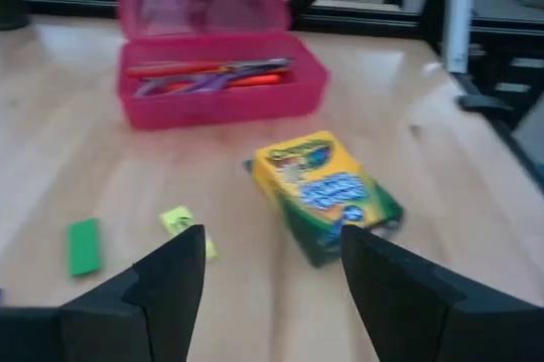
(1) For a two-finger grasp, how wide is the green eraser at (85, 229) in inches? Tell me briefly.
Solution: Just about 0.8 inches.
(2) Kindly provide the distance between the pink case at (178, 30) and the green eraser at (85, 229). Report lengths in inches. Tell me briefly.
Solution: 11.7 inches or so.
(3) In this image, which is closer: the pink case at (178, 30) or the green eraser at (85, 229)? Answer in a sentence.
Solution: The green eraser is closer to the camera.
